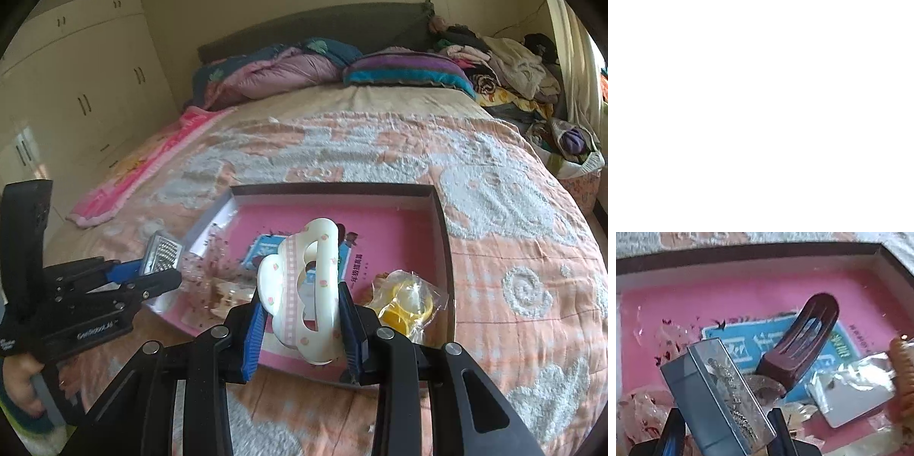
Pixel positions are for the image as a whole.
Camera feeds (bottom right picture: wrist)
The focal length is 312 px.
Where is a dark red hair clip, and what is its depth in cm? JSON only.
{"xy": [805, 341], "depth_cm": 24.0}
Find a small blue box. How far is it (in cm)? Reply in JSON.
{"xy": [709, 411], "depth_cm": 10.1}
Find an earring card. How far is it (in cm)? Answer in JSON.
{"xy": [856, 394], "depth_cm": 21.0}
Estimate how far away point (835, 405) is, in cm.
20.4
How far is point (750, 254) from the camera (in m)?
0.292
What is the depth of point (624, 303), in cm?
27.1
